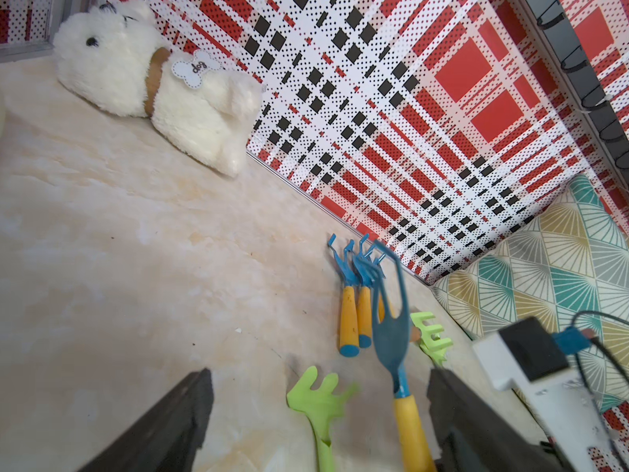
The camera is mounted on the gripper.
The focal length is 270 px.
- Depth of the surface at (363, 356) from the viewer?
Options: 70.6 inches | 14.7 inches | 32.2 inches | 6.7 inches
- 14.7 inches
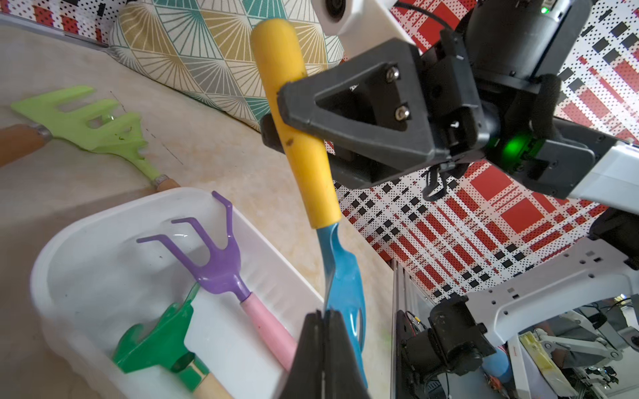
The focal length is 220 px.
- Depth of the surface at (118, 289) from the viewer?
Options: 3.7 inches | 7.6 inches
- 7.6 inches
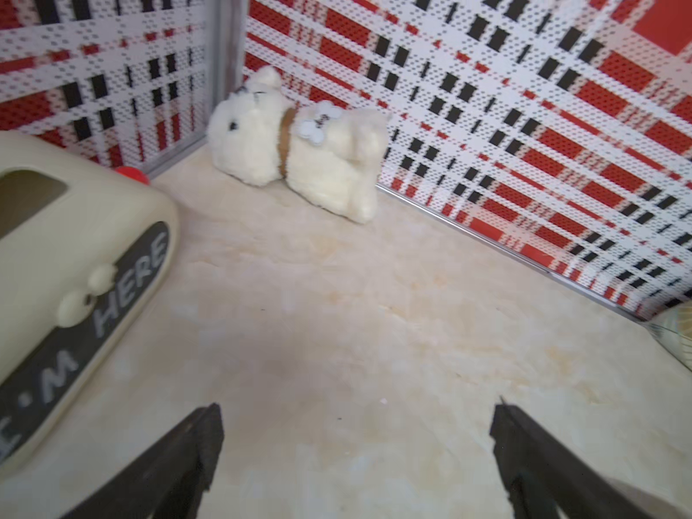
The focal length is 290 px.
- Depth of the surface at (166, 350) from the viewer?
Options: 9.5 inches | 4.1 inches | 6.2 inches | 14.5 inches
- 9.5 inches
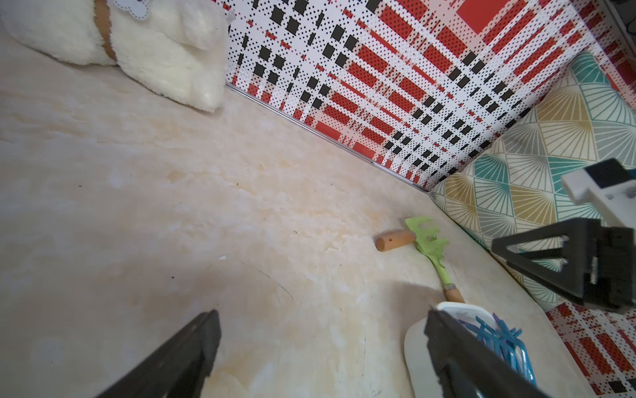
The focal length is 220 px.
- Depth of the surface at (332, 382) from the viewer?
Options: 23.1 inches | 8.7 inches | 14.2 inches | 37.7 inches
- 8.7 inches
